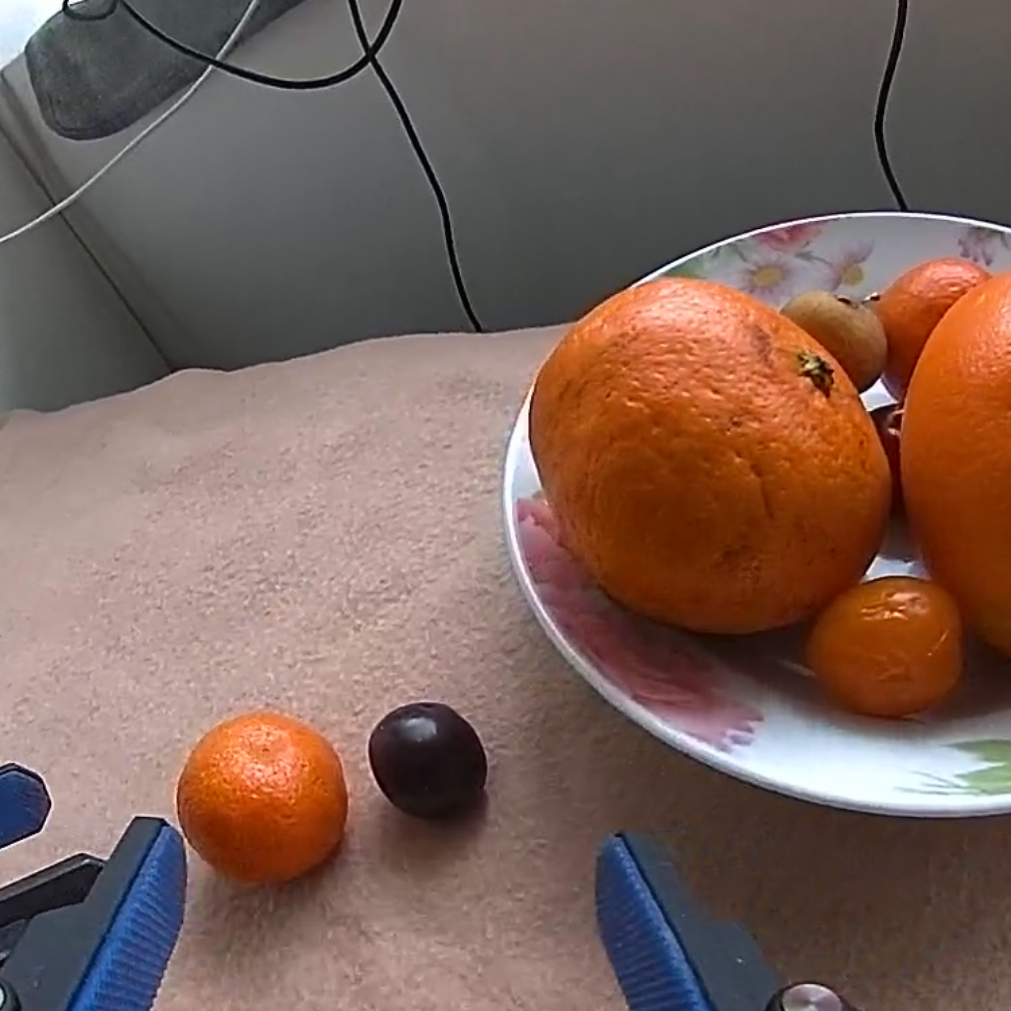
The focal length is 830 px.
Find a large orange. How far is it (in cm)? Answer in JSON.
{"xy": [711, 460], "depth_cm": 11.9}
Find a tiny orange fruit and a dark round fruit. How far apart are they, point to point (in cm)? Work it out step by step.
Tiny orange fruit: at (260, 795), depth ≈ 16.2 cm
Dark round fruit: at (426, 752), depth ≈ 16.5 cm
Offset in the image plane ≈ 3.4 cm
Depth offset = 16.5 − 16.2 = 0.3 cm
Distance = √(offset in the image plane² + depth offset²) = √(3.4² + 0.3²) = 3.4 cm
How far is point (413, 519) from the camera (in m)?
0.24
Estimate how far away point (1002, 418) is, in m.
0.10
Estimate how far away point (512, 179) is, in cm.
36.6
